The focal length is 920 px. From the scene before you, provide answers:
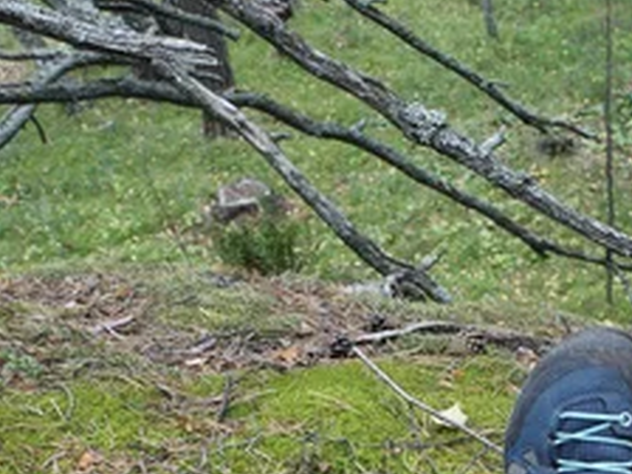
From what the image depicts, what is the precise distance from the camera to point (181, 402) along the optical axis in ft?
8.01

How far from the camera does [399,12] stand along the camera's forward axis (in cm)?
1602

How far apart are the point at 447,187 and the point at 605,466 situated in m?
0.83

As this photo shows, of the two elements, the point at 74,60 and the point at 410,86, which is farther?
the point at 410,86

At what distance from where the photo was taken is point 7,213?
11507mm

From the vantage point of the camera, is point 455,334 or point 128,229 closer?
point 455,334

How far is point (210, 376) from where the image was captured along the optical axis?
2579 millimetres

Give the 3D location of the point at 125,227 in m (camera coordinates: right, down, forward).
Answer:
(-2.03, -0.10, 10.52)

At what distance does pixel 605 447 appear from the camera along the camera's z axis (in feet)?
5.95

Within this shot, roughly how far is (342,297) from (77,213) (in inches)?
331

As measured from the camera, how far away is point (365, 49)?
15212 mm

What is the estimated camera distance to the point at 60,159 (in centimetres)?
1299

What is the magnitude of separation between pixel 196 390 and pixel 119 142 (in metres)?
11.2

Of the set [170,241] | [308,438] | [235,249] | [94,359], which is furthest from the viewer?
[170,241]

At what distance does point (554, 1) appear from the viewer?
51.8ft

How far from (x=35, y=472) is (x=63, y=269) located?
1508 mm

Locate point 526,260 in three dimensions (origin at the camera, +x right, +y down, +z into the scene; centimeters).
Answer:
(211, 24, 896)

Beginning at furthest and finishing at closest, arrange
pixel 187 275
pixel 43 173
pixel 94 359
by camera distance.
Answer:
pixel 43 173 → pixel 187 275 → pixel 94 359

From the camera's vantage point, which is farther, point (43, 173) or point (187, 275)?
point (43, 173)

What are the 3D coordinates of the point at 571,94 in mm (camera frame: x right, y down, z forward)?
(3603, -2013, 12556)

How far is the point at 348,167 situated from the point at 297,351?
859 centimetres

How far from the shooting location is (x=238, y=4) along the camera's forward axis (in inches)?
70.4

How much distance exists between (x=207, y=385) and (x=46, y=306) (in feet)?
2.67
